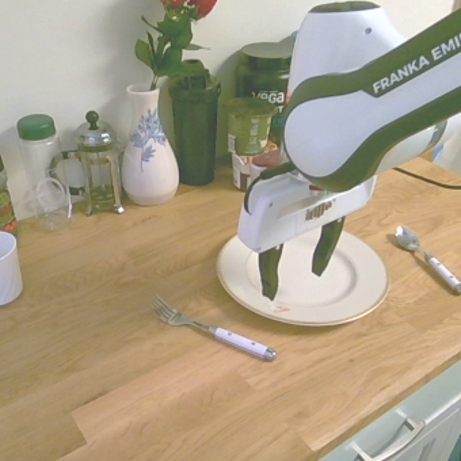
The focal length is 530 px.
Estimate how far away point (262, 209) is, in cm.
57.3
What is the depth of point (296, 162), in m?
0.462
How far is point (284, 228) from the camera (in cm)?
61.1
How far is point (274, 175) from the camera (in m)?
0.574
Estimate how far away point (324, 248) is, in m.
0.707
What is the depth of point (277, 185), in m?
0.582
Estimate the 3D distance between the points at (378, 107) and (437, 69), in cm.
4.7
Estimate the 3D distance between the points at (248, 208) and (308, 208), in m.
0.082
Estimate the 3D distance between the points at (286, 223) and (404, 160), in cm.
16.9
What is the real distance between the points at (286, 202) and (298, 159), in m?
0.136
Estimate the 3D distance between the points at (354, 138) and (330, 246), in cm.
30.3
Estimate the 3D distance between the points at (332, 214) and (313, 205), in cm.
4.5
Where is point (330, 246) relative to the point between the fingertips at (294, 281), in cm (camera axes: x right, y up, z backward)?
4.3, 4.7, 1.6
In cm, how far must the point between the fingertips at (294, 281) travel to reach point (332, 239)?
7.5
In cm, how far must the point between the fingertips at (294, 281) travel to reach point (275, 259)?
8.6
